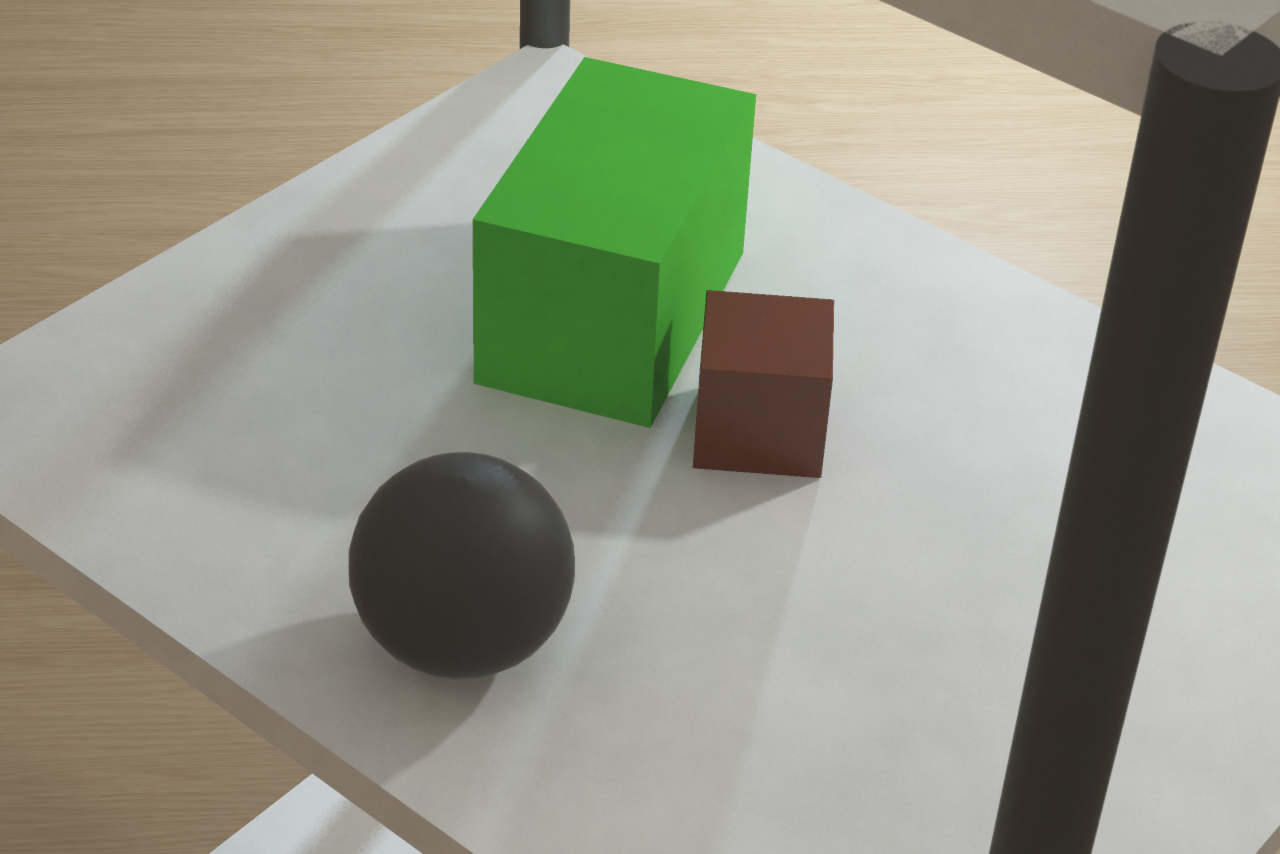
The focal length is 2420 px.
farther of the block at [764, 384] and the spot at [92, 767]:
spot at [92, 767]
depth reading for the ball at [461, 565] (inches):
22.7
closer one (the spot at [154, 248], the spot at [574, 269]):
spot at [574, 269]
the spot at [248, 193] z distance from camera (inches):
50.3
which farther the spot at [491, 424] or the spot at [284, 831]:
spot at [284, 831]
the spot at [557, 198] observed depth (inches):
26.6
